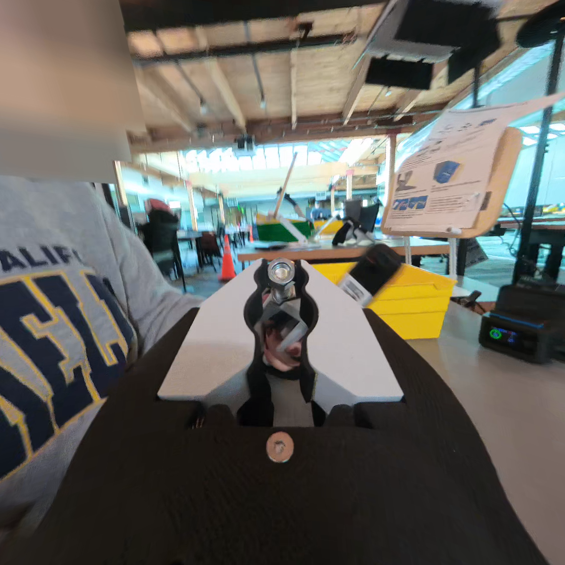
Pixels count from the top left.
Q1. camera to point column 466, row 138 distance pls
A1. ~57.6cm

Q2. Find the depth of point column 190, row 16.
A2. ~190.8cm

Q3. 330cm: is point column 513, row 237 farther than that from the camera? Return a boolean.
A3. True

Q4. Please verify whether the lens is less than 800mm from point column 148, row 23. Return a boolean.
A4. False

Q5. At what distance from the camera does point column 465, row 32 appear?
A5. ~59.9cm

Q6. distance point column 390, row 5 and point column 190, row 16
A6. ~222.2cm

